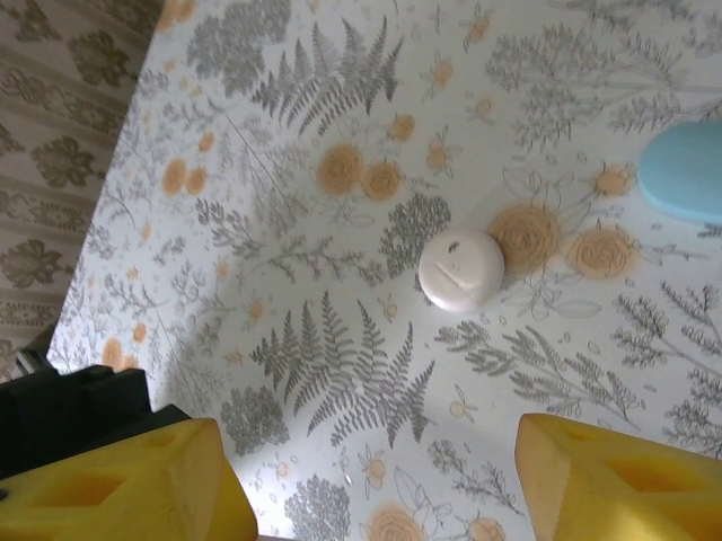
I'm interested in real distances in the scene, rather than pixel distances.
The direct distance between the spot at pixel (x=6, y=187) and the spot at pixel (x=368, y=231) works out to 50.0 centimetres.
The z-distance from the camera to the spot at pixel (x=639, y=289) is 21.4 centimetres.
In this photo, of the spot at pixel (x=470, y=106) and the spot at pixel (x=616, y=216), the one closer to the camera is the spot at pixel (x=616, y=216).
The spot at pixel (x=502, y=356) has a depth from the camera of 24.5 centimetres.
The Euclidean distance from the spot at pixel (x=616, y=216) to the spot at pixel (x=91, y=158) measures 63.3 centimetres.
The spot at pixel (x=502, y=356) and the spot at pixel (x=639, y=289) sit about 7.6 centimetres from each other.
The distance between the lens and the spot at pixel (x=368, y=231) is 30.8 centimetres.
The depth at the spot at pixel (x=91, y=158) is 59.3 centimetres.
